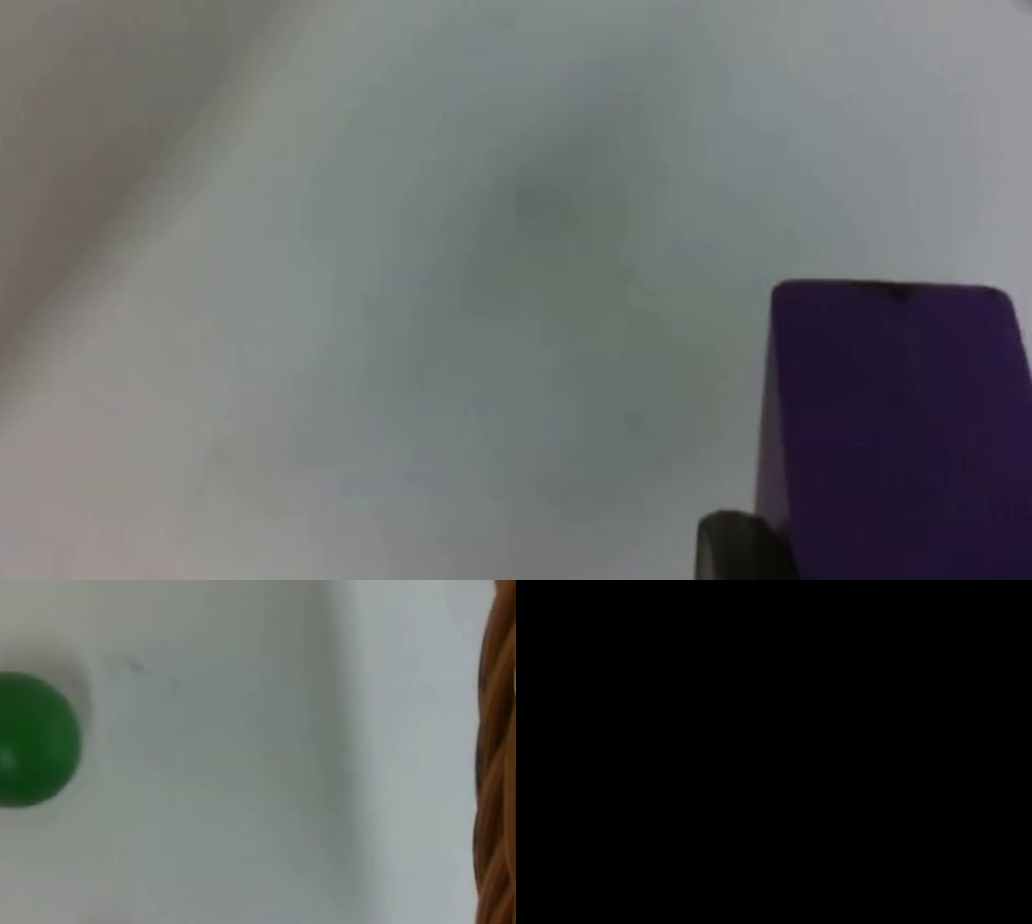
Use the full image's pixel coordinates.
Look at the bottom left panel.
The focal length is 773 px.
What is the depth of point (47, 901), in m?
0.291
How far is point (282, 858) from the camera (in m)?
0.336
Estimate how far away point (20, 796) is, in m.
0.256
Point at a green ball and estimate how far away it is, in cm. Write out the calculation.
Location: (9, 741)
Edges: (12, 672), (12, 807)
Span in the image = 807 - 672 = 135 px
Real span ~ 4.4 cm
Distance = focal length * real span / span in the image = 773 * 4.4 / 135 = 25.2 cm
